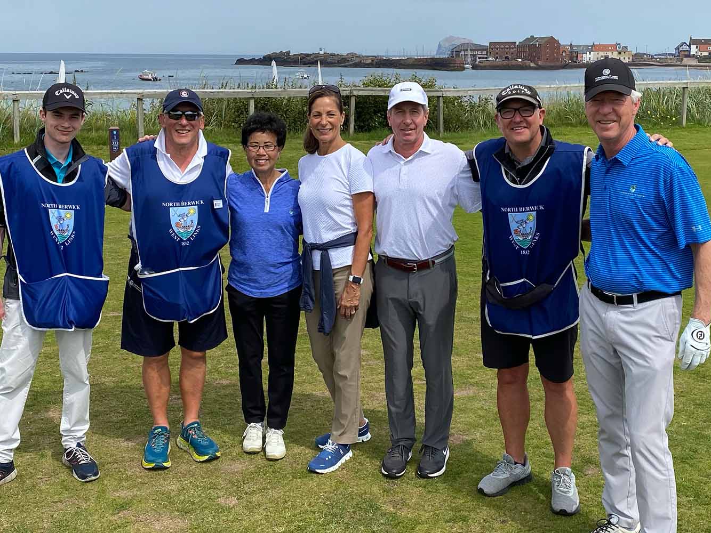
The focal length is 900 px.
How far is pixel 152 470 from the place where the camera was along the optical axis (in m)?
4.65

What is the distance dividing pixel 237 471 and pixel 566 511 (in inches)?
65.5

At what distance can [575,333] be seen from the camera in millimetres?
4204

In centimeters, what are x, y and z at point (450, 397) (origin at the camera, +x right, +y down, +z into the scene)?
(50, 69, 470)

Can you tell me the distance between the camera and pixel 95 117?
57.9 ft

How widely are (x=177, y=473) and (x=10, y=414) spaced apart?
2.89 ft

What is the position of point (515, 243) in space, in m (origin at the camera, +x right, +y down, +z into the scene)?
(0.73, -0.11, 4.10)

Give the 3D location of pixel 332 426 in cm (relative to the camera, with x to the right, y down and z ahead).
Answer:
(-13, 90, 505)

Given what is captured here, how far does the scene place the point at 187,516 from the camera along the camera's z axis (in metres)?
4.12

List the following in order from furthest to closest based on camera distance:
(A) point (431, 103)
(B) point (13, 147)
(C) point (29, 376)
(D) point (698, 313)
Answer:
(A) point (431, 103), (B) point (13, 147), (C) point (29, 376), (D) point (698, 313)

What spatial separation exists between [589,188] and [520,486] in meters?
1.52

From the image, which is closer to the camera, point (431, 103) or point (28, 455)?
point (28, 455)

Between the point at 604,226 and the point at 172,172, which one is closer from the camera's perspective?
the point at 604,226

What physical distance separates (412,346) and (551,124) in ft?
54.0

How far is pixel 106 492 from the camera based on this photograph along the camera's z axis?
4.37m

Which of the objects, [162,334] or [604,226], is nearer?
[604,226]

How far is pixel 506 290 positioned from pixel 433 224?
1.73ft

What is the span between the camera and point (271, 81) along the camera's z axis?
68.4 ft

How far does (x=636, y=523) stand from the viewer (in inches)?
151

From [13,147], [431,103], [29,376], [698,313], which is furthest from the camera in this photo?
[431,103]

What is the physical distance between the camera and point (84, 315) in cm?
446

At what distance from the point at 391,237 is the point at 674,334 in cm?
148

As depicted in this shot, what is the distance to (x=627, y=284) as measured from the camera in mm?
3550
